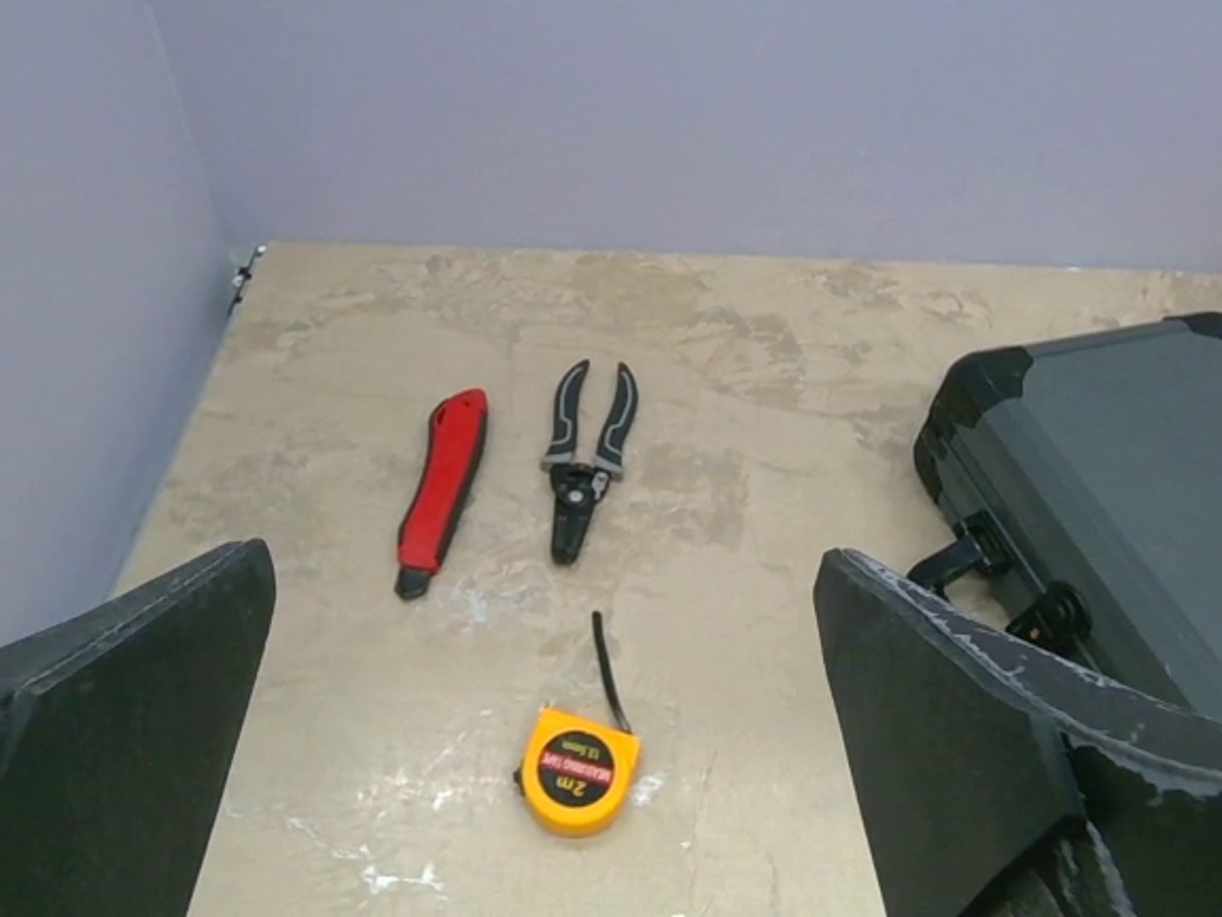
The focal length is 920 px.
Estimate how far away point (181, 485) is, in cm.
62.0
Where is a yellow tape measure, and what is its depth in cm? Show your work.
Location: (580, 758)
Opposite edges: (547, 709), (640, 750)
Apparent size = √((640 - 547)² + (750 - 709)²) = 102 px
Real size ≈ 5.4 cm
Distance from the camera = focal length · real size / apparent size = 920 · 5.4 / 102 = 48.7 cm
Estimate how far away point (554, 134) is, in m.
0.717
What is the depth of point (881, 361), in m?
0.704
